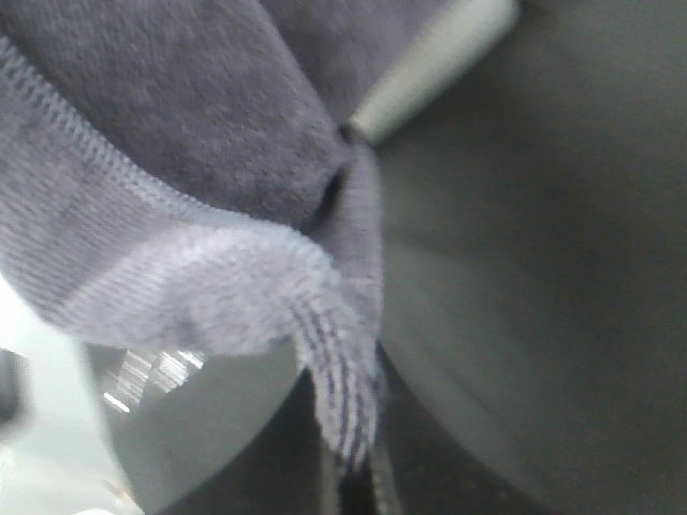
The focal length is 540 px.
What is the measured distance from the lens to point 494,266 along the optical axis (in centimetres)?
43.8

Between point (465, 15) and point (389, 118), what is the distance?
0.13m

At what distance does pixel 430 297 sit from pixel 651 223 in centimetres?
17.5

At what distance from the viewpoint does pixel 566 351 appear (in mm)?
386

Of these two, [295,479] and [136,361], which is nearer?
[295,479]

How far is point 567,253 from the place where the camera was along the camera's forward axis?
1.385 feet

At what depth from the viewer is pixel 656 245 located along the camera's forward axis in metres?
0.40

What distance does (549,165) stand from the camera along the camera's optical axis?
0.47 metres

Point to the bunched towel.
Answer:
(183, 182)

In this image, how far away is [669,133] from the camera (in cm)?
44.2

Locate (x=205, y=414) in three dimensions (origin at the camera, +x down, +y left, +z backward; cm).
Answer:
(15.1, 11.9, -46.4)

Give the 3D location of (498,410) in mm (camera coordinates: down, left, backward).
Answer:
(122, -109, -382)

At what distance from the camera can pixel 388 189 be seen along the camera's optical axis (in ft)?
1.71

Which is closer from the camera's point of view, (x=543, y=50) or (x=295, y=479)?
(x=295, y=479)

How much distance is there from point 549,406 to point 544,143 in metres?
0.23

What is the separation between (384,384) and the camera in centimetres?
9.4

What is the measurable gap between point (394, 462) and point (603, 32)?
55.9 cm

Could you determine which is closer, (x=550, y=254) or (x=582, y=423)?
(x=582, y=423)
